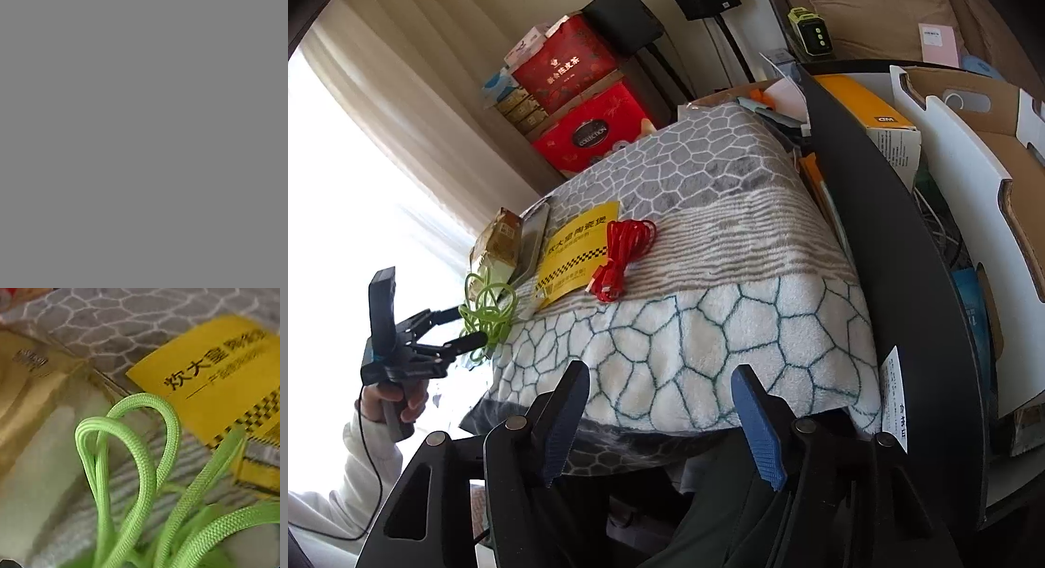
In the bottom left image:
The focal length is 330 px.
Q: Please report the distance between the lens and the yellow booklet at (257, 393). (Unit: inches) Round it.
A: 8 inches
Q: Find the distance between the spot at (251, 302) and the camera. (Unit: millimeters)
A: 273 millimeters
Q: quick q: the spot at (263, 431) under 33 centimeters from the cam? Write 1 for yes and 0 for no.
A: 1
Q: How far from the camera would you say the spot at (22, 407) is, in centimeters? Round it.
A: 12 centimeters
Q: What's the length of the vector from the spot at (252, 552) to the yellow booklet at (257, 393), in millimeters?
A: 98 millimeters
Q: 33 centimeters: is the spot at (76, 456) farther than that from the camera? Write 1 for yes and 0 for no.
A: 0
